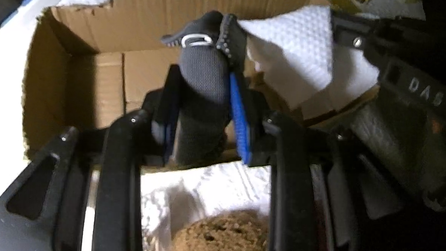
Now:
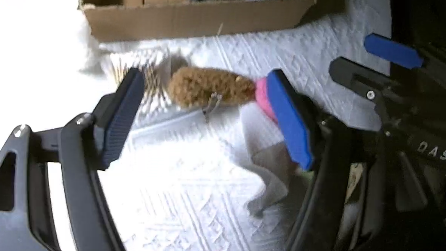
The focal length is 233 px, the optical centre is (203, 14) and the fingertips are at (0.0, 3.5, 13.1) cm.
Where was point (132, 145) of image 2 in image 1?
out of view
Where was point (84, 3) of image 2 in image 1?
[29, 147]
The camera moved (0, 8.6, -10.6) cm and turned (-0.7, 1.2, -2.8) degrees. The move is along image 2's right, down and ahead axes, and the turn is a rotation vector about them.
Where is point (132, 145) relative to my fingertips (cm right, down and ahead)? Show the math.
In image 1: out of view, so can't triangulate
Depth: about 17.5 cm
Right of the camera: about -6.3 cm
Down from the camera: about 11.6 cm
Offset = (right, down, depth) - fingertips = (-6.3, 11.6, 17.5) - (0.0, 3.5, 13.1) = (-6.3, 8.1, 4.4) cm
Between the fingers? no
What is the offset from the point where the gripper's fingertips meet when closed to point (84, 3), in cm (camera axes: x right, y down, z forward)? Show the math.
In image 1: (29, 147)
Lens distortion: too large to triangulate
Depth: about 21.3 cm
Right of the camera: about -12.0 cm
Down from the camera: about -1.1 cm
Offset = (right, down, depth) - fingertips = (-12.0, -1.1, 21.3) - (0.0, 3.5, 13.1) = (-12.0, -4.6, 8.2) cm
Between the fingers? no
